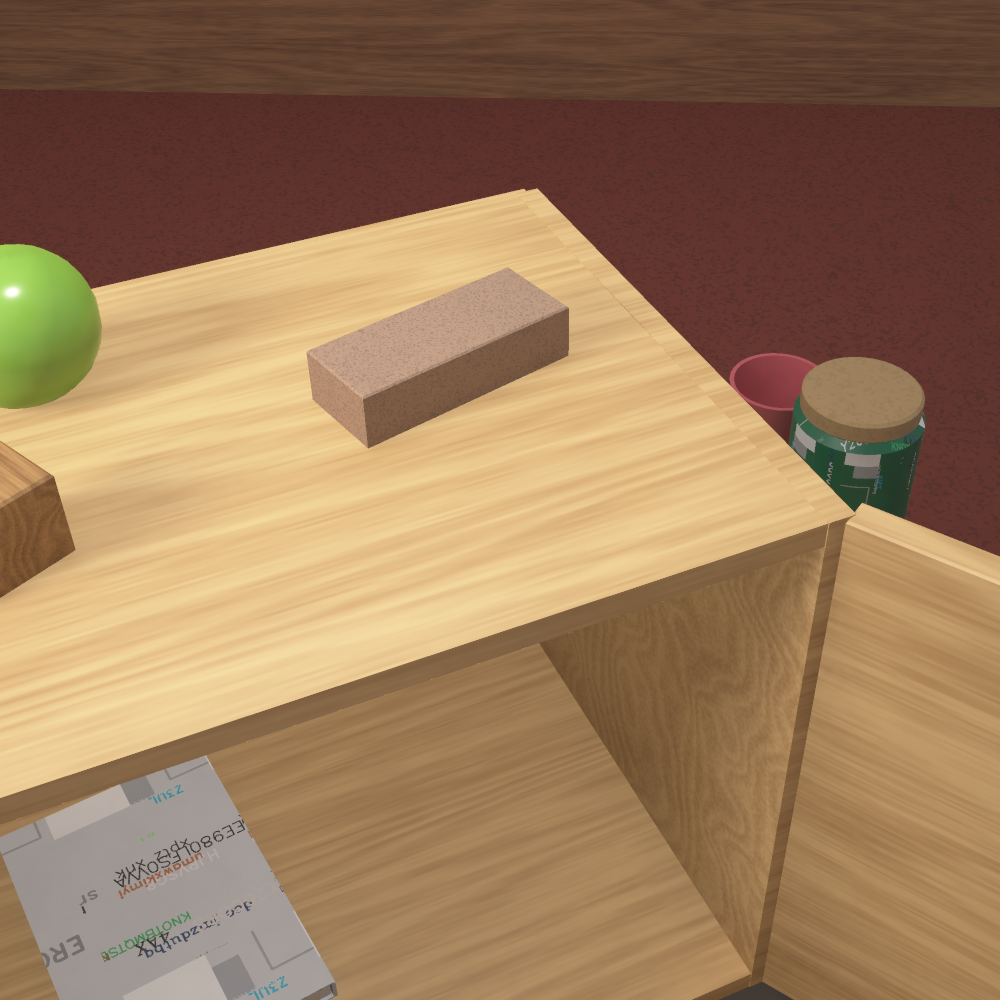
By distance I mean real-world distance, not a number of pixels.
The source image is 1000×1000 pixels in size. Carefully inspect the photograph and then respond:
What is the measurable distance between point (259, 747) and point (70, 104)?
289.6 cm

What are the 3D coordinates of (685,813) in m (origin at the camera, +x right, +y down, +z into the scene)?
(0.097, 0.163, 0.732)

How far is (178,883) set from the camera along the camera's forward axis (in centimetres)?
74.2

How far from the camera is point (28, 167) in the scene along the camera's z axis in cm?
311.4

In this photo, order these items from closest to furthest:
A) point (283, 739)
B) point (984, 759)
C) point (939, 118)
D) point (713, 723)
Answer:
point (984, 759) < point (713, 723) < point (283, 739) < point (939, 118)

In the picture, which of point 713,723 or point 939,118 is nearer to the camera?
point 713,723

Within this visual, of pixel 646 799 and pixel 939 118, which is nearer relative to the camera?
pixel 646 799

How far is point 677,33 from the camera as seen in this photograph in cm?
319.4

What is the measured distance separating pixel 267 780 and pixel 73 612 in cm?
34.6

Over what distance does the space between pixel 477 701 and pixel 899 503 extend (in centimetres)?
30.2

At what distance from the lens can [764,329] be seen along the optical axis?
2.559m

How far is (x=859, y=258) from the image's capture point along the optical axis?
2740 mm

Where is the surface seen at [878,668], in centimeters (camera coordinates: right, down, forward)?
(14.7, 6.5, 54.5)

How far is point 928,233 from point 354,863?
7.751 ft

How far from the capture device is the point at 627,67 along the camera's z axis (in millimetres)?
3256

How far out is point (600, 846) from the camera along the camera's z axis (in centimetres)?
77.0

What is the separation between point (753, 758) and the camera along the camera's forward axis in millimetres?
633
